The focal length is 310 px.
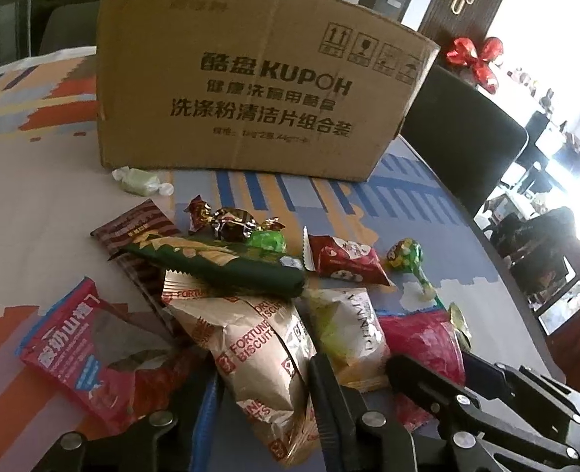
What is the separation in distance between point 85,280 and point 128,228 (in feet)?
0.138

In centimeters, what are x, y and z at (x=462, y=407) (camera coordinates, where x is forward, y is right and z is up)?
(9.1, 6.9, -6.2)

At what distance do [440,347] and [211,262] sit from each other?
126 mm

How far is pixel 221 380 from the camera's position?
9.6 centimetres

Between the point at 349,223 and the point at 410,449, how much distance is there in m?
0.190

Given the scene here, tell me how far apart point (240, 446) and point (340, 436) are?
67mm

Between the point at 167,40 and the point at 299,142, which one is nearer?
the point at 167,40

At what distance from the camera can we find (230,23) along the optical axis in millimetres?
146

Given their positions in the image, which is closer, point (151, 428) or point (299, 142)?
point (151, 428)

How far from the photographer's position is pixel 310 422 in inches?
3.58

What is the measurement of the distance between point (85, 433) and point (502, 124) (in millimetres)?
834

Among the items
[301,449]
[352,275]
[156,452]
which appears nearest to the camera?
[156,452]

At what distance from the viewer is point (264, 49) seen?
165 millimetres

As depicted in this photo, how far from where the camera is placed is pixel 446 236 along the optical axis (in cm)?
27.6

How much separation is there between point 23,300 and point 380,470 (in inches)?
7.04

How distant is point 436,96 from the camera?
68.5cm

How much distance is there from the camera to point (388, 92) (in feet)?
0.676

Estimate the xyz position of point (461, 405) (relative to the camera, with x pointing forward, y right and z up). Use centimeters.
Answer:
(9.2, 6.9, -6.2)

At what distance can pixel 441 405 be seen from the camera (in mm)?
103

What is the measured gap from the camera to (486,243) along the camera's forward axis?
0.976 ft

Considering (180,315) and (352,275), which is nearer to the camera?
(180,315)

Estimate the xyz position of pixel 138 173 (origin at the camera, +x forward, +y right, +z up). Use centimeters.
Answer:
(19.4, -10.4, 4.7)

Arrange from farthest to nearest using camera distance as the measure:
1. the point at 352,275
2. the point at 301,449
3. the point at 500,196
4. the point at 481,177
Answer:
the point at 500,196, the point at 481,177, the point at 352,275, the point at 301,449
